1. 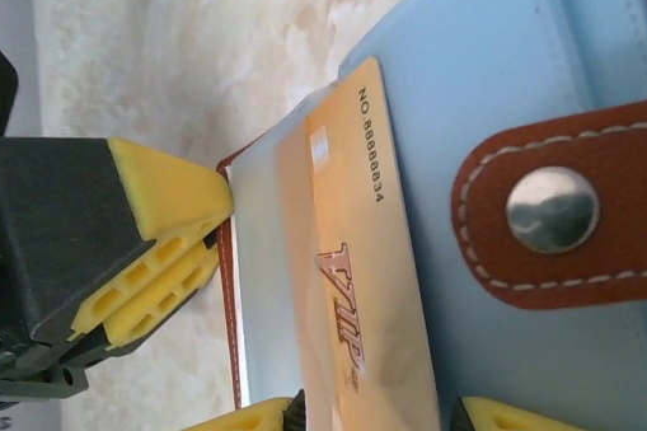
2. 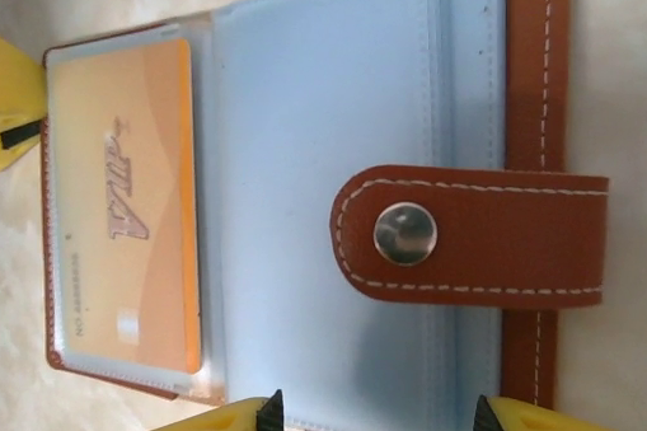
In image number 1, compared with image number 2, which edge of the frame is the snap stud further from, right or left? left
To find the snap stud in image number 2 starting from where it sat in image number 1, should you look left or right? left
